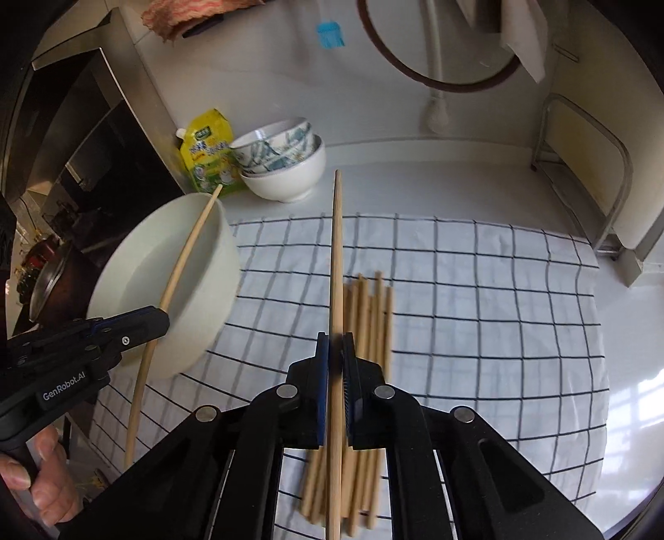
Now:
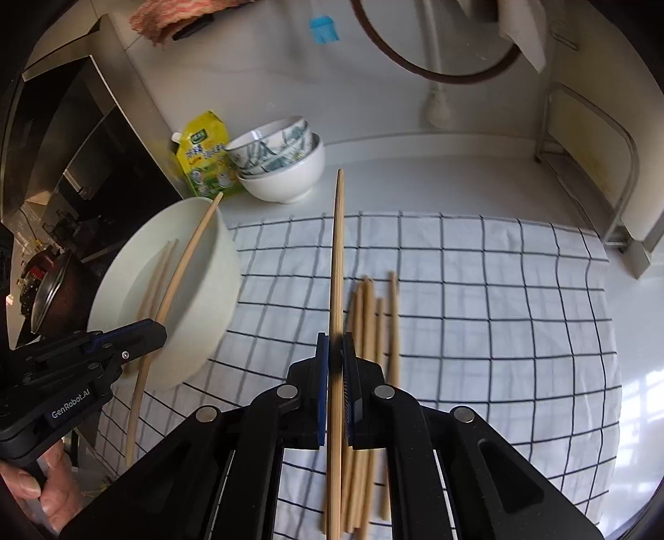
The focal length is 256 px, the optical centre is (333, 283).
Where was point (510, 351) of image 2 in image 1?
[498, 350]
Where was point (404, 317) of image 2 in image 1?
[397, 314]
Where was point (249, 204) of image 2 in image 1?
[250, 201]
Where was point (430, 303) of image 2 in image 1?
[422, 303]
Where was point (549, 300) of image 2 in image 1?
[538, 303]
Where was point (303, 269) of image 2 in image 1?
[301, 266]
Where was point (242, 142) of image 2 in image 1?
[246, 141]
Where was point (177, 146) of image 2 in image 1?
[181, 141]
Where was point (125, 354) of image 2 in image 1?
[125, 340]
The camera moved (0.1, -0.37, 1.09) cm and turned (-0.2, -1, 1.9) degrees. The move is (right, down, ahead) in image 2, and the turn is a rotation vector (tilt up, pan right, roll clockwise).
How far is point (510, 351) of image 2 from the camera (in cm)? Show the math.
Match in image 1: (498, 350)
Lens distortion: too large to triangulate
Depth by eye ≈ 18.7 cm
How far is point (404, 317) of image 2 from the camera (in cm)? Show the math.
Match in image 1: (397, 314)
Lens distortion: small
With the camera's turn undone = (397, 314) rotated by (0.2, 1, -1.9) degrees = (403, 311)
Parallax in y = 311 − 317 = -6 px, too small to triangulate
Depth by eye ≈ 23.6 cm
